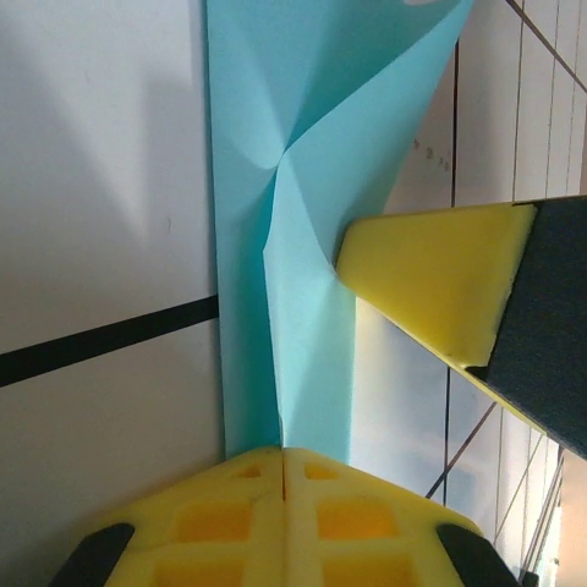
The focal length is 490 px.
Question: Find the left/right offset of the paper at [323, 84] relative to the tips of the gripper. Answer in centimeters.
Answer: Right by 0.9 cm.

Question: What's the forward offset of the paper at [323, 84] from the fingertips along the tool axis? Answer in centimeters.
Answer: 3.8 cm.

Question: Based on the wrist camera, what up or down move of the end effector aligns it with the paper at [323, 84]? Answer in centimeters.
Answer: Up by 6.7 cm.

